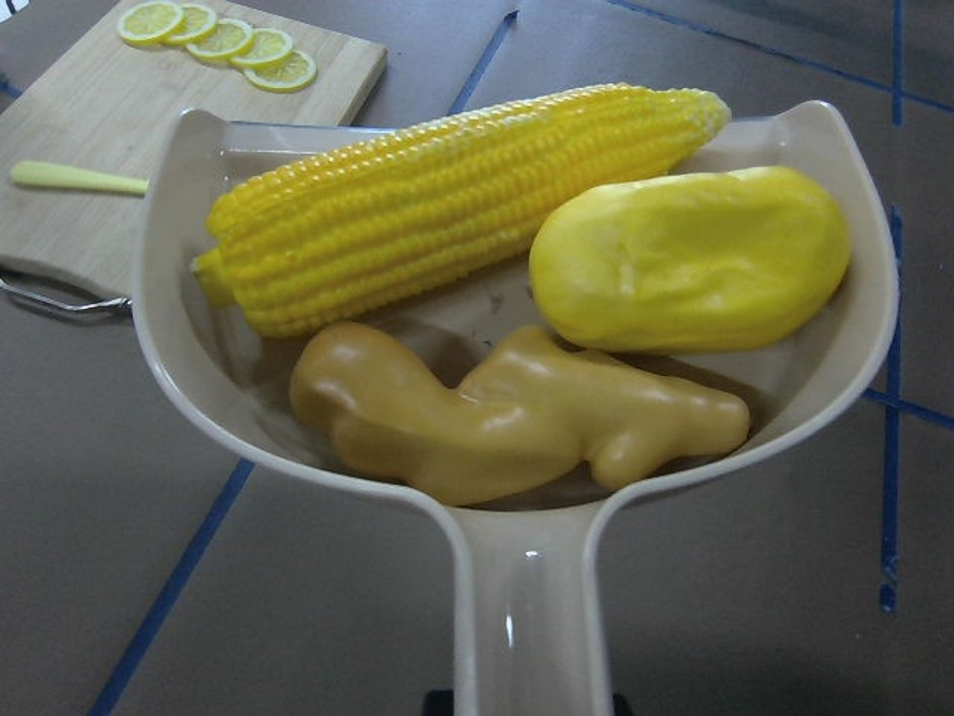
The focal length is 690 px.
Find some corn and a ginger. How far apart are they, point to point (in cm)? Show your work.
Corn: pixel (359, 227), depth ≈ 20.0 cm
Ginger: pixel (541, 409), depth ≈ 18.3 cm
Offset across the image ≈ 7.2 cm
Depth offset = 20.0 − 18.3 = 1.7 cm
Straight-line distance = √(offset across the image² + depth offset²) = √(7.2² + 1.7²) = 7.4 cm
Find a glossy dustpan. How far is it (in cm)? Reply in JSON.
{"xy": [528, 640], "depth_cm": 13.9}
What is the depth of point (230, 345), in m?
0.208
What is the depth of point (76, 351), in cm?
44.8
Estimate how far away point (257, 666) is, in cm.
36.5
